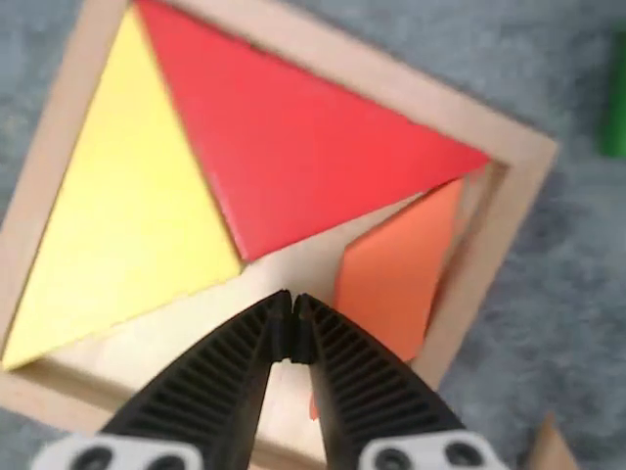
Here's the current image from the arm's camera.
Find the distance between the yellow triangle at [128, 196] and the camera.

approximately 11.3 centimeters

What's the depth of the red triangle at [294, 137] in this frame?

approximately 11.1 centimeters

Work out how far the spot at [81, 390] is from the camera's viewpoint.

approximately 12.2 centimeters

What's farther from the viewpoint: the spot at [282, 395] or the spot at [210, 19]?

the spot at [282, 395]

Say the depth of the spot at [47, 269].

approximately 11.5 centimeters

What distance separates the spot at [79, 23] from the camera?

approximately 10.5 centimeters

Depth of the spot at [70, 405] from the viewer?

approximately 11.9 centimeters

